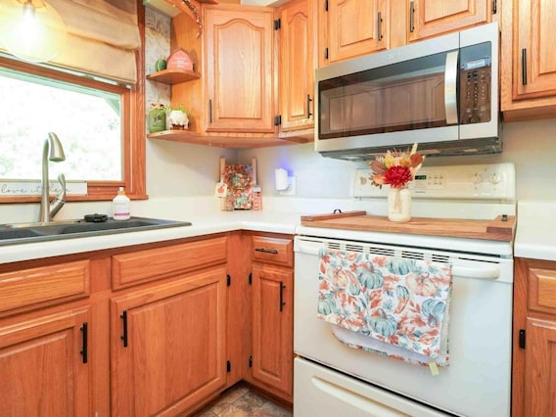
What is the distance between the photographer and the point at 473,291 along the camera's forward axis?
1002 millimetres

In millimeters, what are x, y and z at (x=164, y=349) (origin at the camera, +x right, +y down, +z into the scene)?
(-453, 566, 1312)

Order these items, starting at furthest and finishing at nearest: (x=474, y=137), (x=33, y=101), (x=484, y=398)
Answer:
(x=33, y=101) > (x=474, y=137) > (x=484, y=398)

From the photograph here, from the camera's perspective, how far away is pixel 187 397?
1407mm

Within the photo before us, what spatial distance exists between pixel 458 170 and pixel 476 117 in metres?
0.36

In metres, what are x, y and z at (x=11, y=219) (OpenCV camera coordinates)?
(-1.11, 0.05, 1.35)

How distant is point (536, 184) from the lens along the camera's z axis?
140 centimetres

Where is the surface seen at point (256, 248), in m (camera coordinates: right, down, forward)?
(-0.10, 0.19, 1.59)

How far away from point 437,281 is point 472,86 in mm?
724

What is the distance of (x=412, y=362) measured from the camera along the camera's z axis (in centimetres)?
108

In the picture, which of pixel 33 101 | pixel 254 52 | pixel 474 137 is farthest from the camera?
pixel 254 52

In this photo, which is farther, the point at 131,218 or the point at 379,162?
the point at 131,218

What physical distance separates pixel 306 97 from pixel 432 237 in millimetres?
982

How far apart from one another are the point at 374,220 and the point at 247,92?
996 mm

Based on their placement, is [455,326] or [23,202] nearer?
[455,326]

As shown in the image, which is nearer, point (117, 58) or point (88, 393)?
point (88, 393)

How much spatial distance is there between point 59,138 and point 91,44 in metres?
0.47

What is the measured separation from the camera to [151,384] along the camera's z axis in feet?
4.14

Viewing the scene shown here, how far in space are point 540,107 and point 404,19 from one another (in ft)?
2.06

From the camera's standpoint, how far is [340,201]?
1937 millimetres

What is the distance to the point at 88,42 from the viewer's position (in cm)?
153

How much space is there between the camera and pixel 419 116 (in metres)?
1.31

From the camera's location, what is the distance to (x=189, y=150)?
6.77 feet
